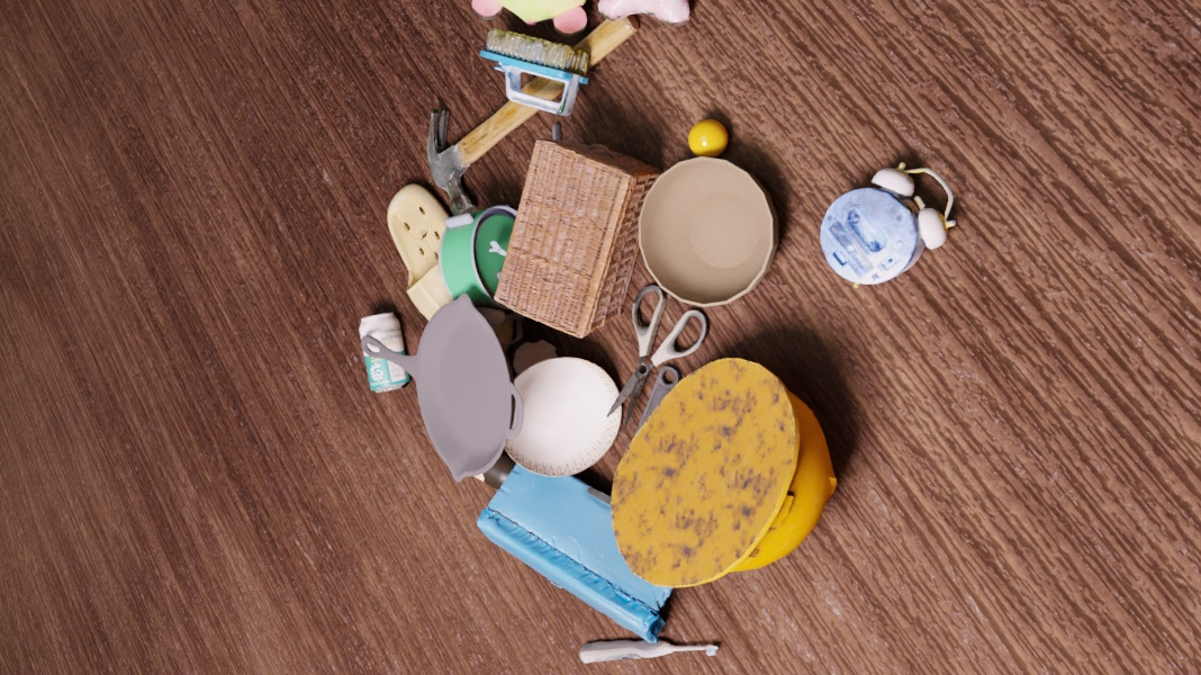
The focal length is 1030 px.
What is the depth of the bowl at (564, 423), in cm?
118.8
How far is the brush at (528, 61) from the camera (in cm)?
116.1
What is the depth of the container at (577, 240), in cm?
112.3
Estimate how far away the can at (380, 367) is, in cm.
138.3
